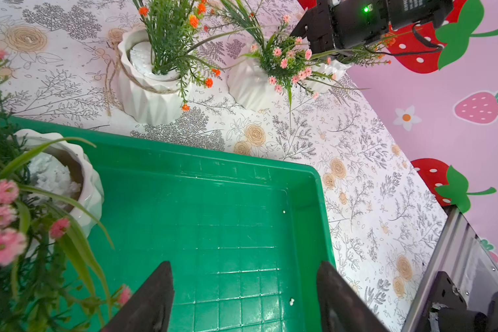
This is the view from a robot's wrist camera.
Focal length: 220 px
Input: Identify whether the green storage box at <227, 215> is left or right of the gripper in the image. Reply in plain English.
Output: Compared with the jaws, the green storage box at <227, 215> is off to the left.
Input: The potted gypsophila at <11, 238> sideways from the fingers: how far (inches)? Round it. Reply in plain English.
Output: The horizontal offset in the image from the tool tip to the potted gypsophila at <11, 238> is 5 inches to the left.
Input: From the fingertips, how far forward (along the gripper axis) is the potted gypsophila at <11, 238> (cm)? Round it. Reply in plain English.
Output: Looking down the gripper's axis, the fingertips are behind the potted gypsophila at <11, 238> by 2 centimeters.
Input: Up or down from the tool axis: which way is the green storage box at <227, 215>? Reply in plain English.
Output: To aim directly at the green storage box at <227, 215>, the end effector must shift, in its own frame, down.
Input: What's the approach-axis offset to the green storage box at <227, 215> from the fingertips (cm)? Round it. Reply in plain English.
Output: The gripper's remaining advance to be level with the green storage box at <227, 215> is 16 centimeters.
